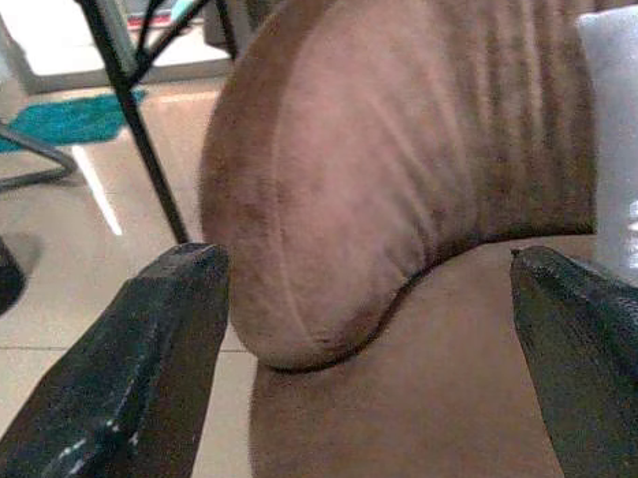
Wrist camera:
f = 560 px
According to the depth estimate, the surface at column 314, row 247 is 495 mm from the camera.
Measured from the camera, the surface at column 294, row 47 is 516 mm away.
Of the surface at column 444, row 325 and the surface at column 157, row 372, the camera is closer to the surface at column 157, row 372.
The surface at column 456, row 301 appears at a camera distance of 593 mm.
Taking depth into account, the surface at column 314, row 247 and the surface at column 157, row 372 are 429 mm apart.
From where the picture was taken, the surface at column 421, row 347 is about 550 mm away.
